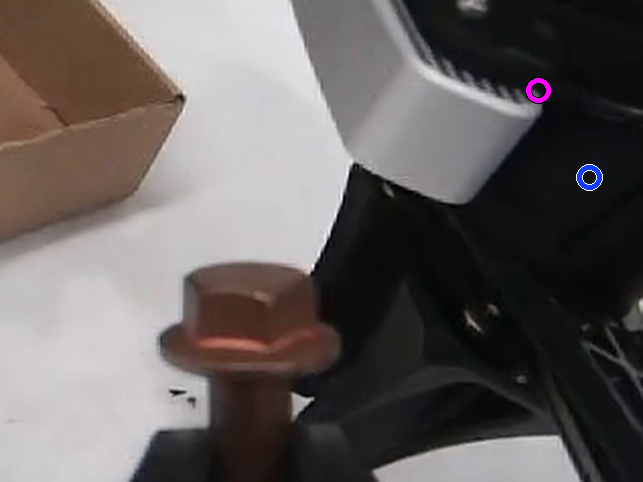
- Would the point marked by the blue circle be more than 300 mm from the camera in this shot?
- No.
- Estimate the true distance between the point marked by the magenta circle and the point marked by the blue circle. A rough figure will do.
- 29 mm.
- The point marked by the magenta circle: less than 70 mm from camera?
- No.
